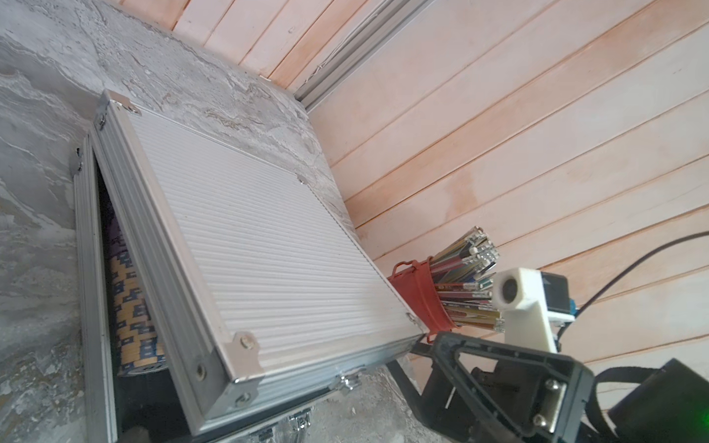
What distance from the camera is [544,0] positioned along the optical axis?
1.750ft

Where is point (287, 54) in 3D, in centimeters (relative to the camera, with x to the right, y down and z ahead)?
(-11.4, -25.6, 56.3)

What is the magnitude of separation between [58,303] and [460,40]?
61.2cm

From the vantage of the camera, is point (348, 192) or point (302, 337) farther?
point (348, 192)

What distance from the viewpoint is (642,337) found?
1.597 ft

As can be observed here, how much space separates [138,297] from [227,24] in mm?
402

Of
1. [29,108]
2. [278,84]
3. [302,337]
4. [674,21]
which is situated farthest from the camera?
[278,84]

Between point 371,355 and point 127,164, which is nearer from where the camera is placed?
point 127,164

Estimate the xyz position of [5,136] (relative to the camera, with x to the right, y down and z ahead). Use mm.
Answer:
(-227, -52, 194)

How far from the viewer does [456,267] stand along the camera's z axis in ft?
1.340

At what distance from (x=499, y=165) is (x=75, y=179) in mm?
543

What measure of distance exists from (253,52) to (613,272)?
0.598m

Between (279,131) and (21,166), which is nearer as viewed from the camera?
(21,166)

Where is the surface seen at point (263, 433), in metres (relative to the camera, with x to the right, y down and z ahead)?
(-0.074, 0.162, 0.250)

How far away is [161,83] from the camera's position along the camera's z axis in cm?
33.8

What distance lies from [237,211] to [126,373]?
10.9cm

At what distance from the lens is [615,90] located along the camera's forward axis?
0.504 metres

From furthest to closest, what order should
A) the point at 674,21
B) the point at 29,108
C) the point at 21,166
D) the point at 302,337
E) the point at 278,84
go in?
the point at 278,84
the point at 674,21
the point at 29,108
the point at 21,166
the point at 302,337

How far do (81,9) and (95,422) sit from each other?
13.23 inches

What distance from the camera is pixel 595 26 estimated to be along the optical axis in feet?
1.682

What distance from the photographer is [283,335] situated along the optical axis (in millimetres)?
152

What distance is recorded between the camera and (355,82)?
649 millimetres

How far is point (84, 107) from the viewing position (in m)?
0.252
